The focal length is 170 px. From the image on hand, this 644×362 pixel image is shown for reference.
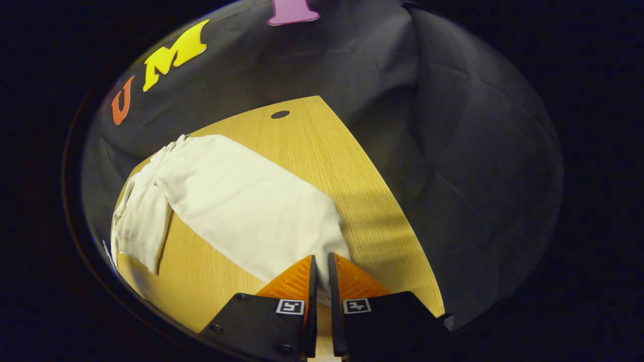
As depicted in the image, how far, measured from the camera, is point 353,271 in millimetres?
106

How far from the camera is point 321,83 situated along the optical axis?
17.95 inches

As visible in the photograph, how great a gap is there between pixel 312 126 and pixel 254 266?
322 millimetres

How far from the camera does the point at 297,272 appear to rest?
0.107 m

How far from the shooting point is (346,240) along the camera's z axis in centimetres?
16.7

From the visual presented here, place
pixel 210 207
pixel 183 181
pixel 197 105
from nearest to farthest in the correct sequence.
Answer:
pixel 210 207 < pixel 183 181 < pixel 197 105

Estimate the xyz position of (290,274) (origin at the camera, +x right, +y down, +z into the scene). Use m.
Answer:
(-0.024, 0.077, 0.104)

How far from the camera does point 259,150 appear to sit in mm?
300

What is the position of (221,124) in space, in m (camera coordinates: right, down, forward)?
(-0.367, -0.247, 0.462)

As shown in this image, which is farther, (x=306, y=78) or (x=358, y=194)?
(x=306, y=78)

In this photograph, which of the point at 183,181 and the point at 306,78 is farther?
the point at 306,78

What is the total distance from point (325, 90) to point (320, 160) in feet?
1.319

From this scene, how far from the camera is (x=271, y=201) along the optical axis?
20.8 centimetres

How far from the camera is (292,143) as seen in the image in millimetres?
302

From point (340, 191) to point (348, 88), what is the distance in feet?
1.561

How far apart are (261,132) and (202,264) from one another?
337 mm

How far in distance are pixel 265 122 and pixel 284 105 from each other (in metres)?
0.141

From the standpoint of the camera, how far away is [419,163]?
1.733ft

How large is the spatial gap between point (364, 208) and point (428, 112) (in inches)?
18.67

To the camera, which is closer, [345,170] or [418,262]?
[418,262]

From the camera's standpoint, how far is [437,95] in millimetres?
329

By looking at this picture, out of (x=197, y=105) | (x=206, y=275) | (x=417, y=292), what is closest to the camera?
(x=417, y=292)

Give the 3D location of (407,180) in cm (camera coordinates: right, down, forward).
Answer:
(36.0, -2.1, 61.6)
